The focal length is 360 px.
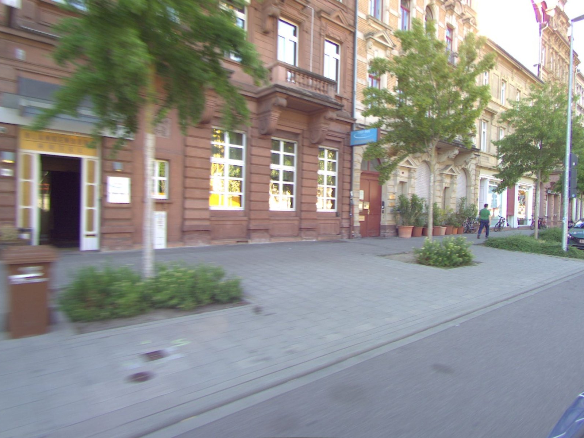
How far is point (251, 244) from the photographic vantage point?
11669 millimetres

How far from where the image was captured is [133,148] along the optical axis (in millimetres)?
10001

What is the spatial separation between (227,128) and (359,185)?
1041 centimetres

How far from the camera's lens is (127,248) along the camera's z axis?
9.86 meters

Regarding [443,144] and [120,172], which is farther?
[443,144]

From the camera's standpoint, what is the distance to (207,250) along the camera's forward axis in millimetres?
10087

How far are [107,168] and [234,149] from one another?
4.45 metres

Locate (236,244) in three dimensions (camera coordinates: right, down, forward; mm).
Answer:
(-1748, 778, 11553)

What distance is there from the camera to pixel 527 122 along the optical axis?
16.1 metres

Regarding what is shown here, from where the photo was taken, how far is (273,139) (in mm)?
13829

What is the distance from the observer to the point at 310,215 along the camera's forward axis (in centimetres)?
1414

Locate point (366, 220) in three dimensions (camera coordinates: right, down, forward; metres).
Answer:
(3.50, 0.08, 16.88)

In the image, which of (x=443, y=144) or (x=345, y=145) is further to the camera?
(x=443, y=144)

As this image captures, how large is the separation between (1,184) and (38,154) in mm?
1130

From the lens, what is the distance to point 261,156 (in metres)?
12.6

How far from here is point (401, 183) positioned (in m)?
18.5

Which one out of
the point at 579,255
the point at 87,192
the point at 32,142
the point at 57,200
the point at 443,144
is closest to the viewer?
the point at 32,142

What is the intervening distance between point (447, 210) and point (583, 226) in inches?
231

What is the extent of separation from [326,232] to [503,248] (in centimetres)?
687

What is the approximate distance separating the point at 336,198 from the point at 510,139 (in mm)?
8968

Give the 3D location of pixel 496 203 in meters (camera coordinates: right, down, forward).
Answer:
(14.98, -1.10, 26.19)

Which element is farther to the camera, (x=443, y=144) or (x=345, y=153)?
(x=443, y=144)

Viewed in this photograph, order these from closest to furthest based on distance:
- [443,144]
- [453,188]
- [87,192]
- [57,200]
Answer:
[87,192]
[57,200]
[443,144]
[453,188]
